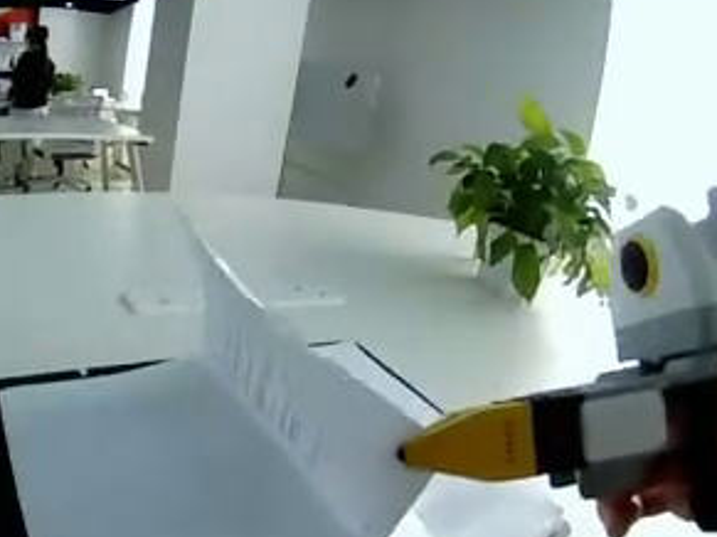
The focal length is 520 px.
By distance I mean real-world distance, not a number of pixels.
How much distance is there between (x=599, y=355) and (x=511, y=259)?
0.235 meters

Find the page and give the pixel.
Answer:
(291, 380)

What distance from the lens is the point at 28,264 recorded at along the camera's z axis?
0.576 metres

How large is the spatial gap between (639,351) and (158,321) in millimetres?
453

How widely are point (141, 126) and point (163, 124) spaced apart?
309mm

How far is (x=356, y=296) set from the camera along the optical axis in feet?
2.460

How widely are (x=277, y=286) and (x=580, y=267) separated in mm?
639

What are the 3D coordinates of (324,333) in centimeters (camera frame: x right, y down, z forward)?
(-4.0, 7.5, 59.5)

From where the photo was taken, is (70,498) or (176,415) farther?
(176,415)

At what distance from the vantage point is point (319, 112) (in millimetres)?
3672

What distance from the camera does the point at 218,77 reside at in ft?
9.122

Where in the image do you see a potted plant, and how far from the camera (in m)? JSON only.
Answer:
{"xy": [523, 203], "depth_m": 0.919}

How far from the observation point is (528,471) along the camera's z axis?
168mm

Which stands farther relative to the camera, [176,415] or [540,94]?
[540,94]

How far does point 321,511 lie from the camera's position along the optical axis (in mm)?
307

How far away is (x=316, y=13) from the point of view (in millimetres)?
3743

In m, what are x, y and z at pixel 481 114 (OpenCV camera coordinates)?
(0.751, -0.896, 2.887)

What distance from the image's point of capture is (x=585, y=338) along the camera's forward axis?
92.8cm

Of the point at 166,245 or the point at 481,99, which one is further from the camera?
the point at 481,99
